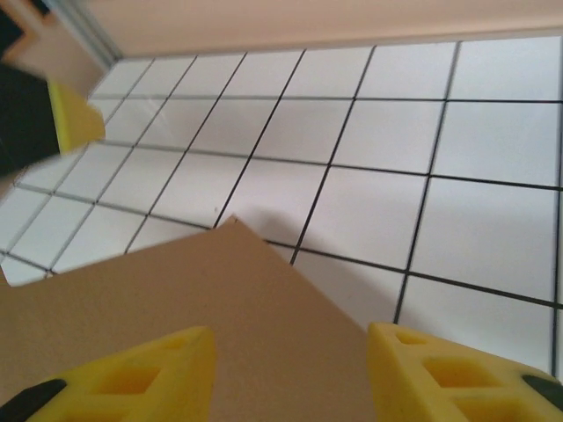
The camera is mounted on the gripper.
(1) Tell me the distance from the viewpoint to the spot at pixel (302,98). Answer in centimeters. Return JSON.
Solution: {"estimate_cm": 44.1}
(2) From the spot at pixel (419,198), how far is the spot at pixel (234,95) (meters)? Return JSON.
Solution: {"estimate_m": 0.301}
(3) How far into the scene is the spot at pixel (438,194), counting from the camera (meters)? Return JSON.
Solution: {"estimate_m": 0.311}
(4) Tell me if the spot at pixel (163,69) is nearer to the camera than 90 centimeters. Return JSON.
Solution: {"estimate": true}
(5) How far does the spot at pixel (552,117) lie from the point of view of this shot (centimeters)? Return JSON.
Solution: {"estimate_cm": 31.5}
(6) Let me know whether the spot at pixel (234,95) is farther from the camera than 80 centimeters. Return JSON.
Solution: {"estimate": false}
